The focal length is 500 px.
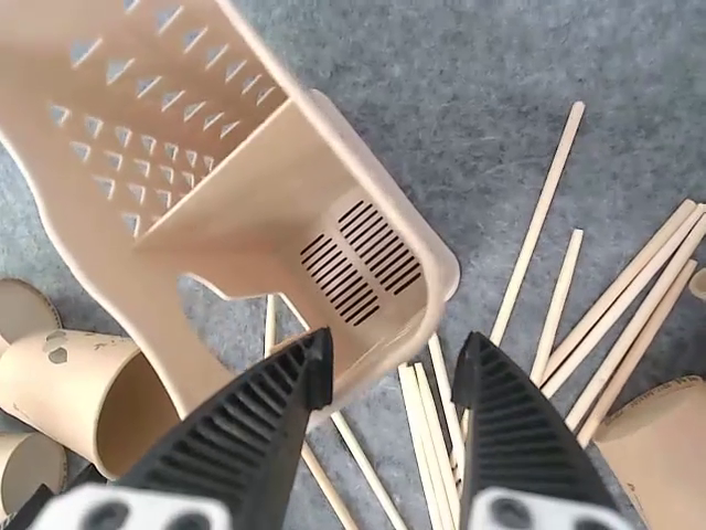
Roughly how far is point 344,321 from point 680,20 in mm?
226

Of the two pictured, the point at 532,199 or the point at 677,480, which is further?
the point at 532,199

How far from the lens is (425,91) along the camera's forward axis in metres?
0.269

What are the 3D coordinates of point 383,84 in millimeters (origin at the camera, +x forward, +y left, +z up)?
(275, -11, 100)

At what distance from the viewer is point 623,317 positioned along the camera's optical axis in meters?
0.246

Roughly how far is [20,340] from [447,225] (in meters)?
0.247

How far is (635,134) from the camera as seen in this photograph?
0.245m

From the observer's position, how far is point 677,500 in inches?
7.90

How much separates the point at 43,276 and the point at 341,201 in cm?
21.0

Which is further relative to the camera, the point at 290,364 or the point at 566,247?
the point at 566,247

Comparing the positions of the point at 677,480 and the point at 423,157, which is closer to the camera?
the point at 677,480

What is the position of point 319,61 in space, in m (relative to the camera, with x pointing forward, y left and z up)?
(0.283, 0.025, 0.116)

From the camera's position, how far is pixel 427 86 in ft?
0.882

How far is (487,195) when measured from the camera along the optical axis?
10.30 inches

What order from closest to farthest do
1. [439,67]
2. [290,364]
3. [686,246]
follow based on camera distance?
1. [290,364]
2. [686,246]
3. [439,67]

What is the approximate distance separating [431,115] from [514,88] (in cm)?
4.4

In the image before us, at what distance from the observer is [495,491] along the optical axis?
78 mm

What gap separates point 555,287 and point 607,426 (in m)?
0.071

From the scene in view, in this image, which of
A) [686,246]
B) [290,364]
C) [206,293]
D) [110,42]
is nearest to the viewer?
[290,364]

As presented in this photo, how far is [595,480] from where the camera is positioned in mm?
84

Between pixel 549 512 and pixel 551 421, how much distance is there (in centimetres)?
2.3

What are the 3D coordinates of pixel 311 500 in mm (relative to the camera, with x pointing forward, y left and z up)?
(285, 30, -134)

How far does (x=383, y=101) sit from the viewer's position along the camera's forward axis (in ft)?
0.901
